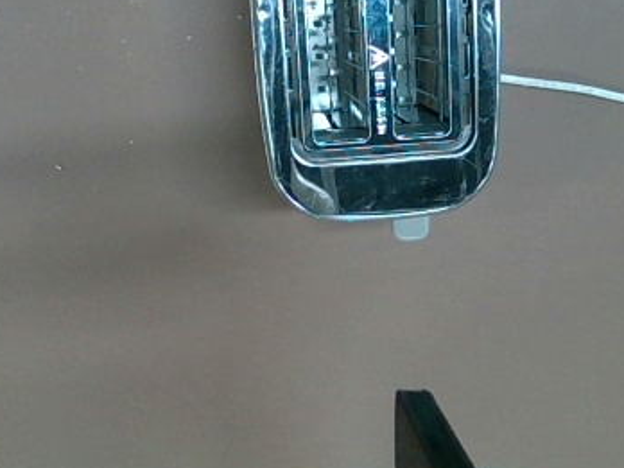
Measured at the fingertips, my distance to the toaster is 33 centimeters.
